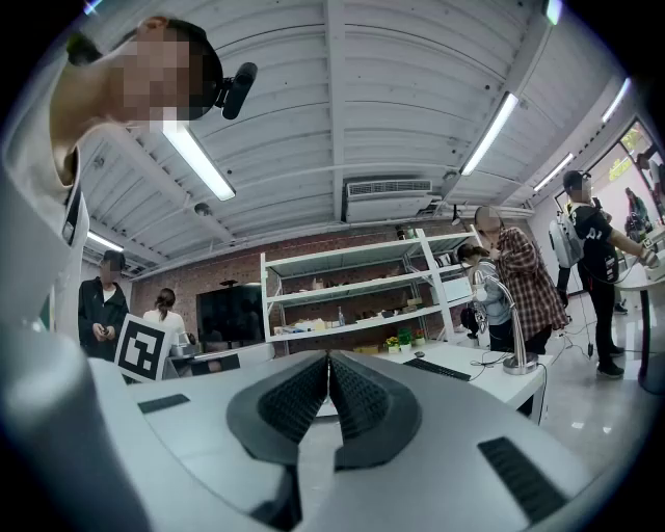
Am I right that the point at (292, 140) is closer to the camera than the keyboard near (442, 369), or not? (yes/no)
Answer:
no
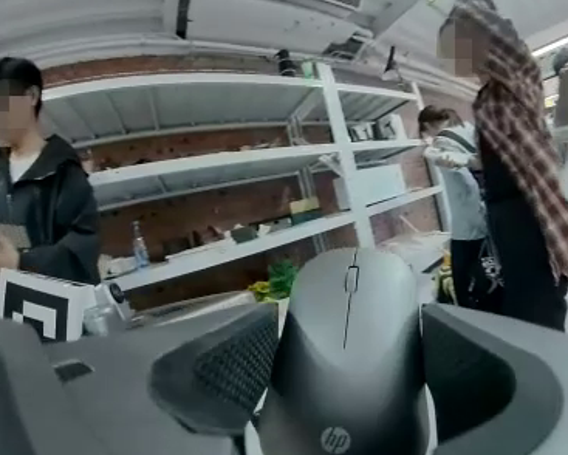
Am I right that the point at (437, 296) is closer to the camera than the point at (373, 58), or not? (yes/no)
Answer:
yes
